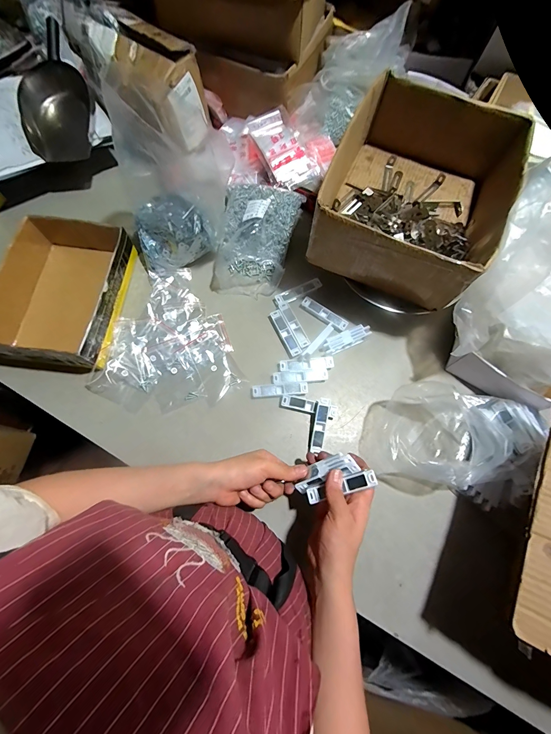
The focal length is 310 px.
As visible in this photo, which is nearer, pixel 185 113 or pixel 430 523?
pixel 430 523

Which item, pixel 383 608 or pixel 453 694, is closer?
pixel 383 608

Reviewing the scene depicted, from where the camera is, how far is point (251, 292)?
0.59 metres

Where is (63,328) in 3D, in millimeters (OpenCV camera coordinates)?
(-455, -82, 658)

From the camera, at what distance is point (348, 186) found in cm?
57.5

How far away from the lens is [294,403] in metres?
0.52

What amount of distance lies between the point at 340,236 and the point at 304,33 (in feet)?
1.54

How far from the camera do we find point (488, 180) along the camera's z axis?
0.54 m

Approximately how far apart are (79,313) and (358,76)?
0.76 metres

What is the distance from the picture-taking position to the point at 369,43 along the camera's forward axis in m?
0.62

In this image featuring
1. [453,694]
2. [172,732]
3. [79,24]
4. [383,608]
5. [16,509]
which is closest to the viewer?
[172,732]

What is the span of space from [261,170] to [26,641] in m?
0.76

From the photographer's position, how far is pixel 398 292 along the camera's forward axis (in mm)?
504

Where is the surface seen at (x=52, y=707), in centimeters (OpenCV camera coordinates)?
(-10.9, 16.6, 15.0)

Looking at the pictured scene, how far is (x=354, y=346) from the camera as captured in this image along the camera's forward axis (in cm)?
56.2

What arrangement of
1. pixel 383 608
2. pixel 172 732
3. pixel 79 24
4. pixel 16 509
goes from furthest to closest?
pixel 79 24 → pixel 383 608 → pixel 16 509 → pixel 172 732

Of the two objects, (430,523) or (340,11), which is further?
(340,11)

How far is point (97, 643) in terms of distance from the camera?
0.584ft

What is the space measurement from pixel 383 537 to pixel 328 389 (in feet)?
0.80

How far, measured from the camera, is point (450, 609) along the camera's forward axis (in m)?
0.44

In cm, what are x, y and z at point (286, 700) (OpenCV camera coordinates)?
(0.8, 24.9, 22.8)

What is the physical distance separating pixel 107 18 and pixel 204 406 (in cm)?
69.5

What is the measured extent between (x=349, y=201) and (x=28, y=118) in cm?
62.3
